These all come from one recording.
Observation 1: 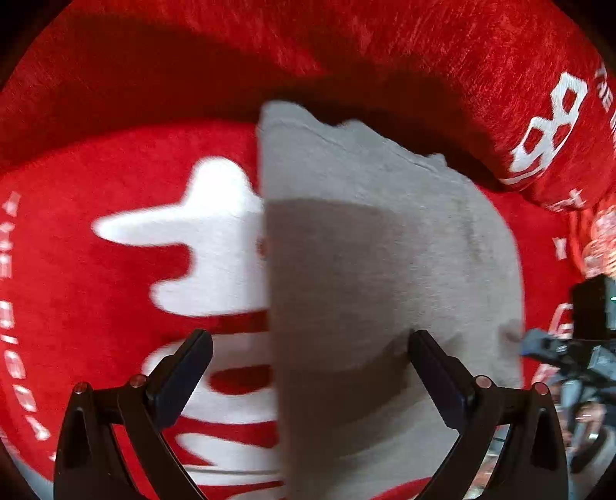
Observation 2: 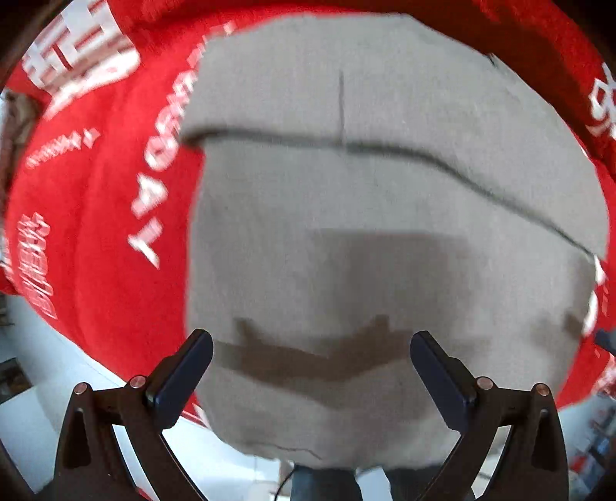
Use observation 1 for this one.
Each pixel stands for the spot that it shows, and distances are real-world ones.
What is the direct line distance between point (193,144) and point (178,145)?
1.1 centimeters
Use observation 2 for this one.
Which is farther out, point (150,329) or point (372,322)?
Point (150,329)
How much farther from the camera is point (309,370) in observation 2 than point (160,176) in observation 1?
2.8 centimeters
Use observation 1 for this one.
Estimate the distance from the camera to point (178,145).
13.0 centimeters
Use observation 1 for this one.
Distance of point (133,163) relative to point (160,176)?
2.8 centimeters
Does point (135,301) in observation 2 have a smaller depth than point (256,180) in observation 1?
No
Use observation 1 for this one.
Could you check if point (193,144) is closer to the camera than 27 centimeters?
Yes
